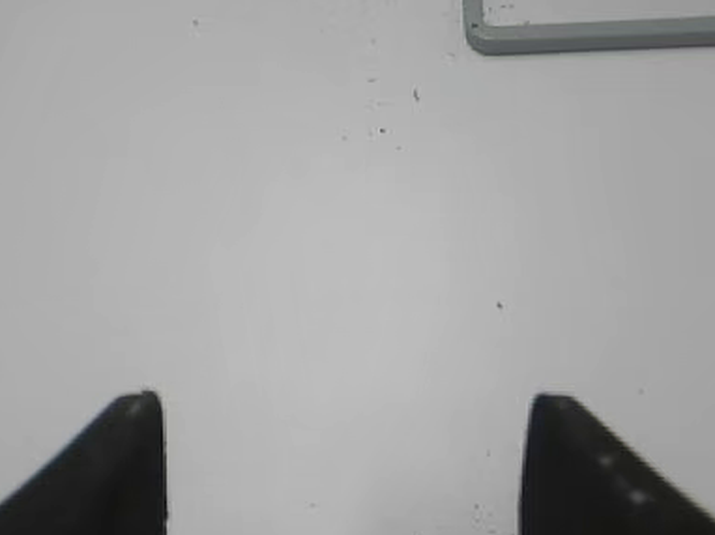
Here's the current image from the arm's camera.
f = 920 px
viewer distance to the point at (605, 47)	0.38 meters
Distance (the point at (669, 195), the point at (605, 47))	0.07 meters
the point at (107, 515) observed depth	0.09 meters
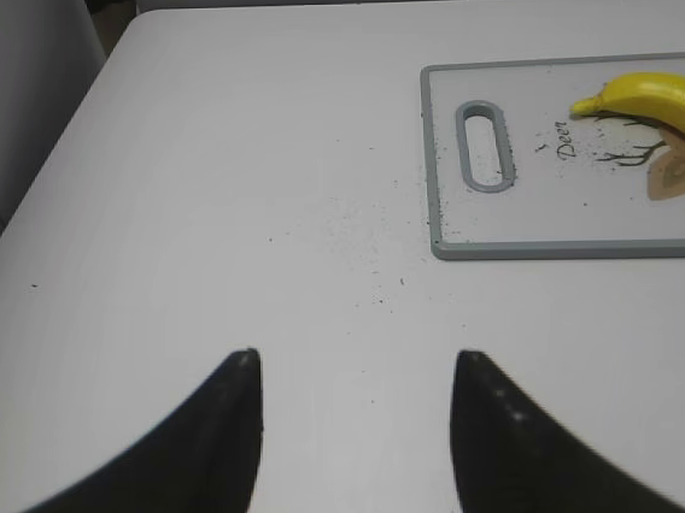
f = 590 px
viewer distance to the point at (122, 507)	0.07 meters
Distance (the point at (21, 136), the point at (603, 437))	0.52 meters
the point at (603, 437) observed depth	0.33 meters
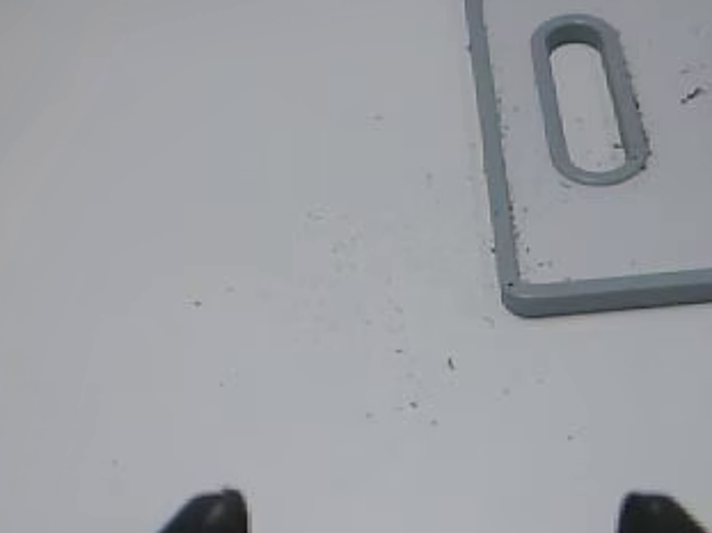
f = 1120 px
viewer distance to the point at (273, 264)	0.45 meters
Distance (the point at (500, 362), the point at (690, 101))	0.15 meters
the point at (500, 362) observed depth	0.41 meters
